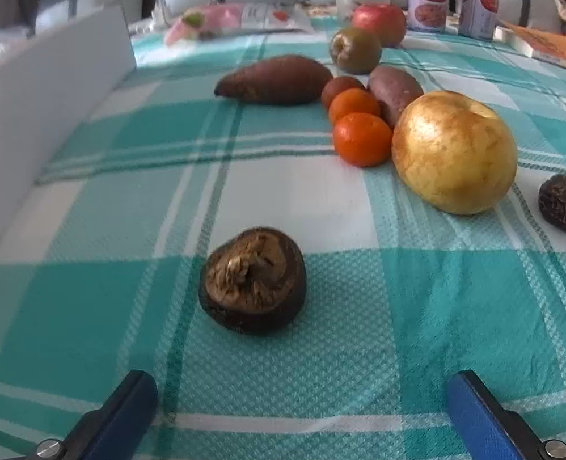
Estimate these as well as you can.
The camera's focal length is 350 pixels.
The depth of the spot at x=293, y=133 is 21.9 centimeters.
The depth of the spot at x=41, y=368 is 11.3 centimeters.
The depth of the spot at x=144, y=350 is 11.8 centimeters.
